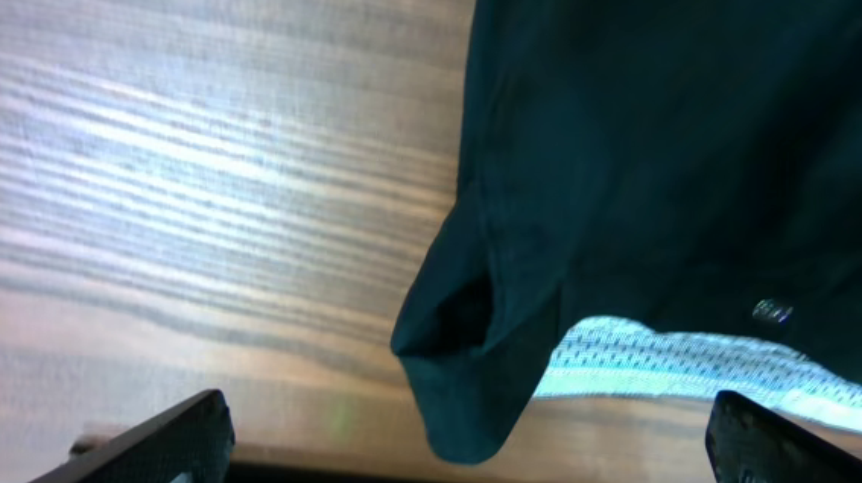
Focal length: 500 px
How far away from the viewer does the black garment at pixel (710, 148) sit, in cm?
Its depth is about 18.8 cm.
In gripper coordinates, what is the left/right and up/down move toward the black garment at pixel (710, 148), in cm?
Go 9.1 cm right and 2.2 cm up.
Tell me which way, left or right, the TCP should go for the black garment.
For the black garment, it's right.
